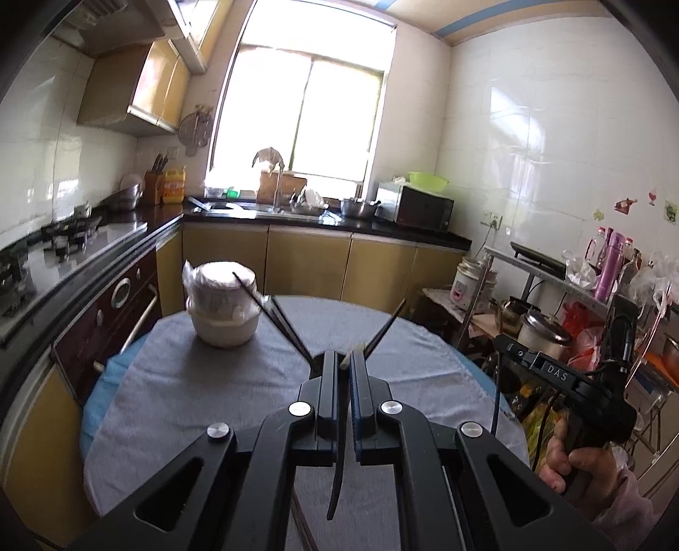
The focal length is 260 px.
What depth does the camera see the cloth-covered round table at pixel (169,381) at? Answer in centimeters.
39.7 cm

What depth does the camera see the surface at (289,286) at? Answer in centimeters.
133.8 cm

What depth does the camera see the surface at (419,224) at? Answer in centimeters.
161.4 cm

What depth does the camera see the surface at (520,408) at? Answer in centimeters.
73.3 cm

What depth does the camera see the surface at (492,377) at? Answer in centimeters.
96.6 cm

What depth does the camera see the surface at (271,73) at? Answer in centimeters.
131.0 cm

